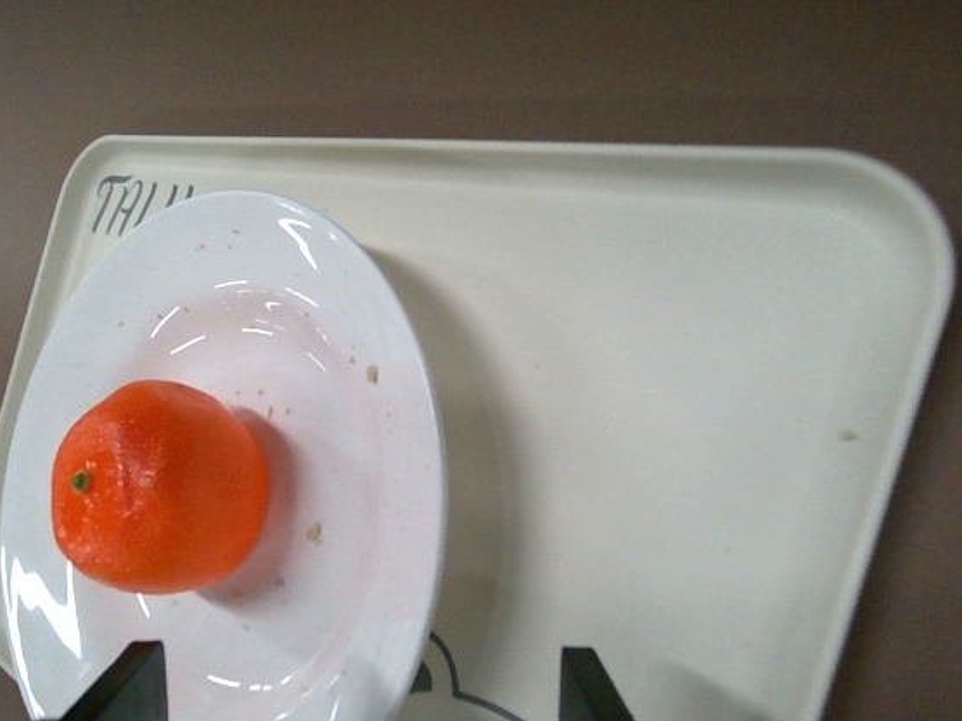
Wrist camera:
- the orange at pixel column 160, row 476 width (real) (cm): 7.0
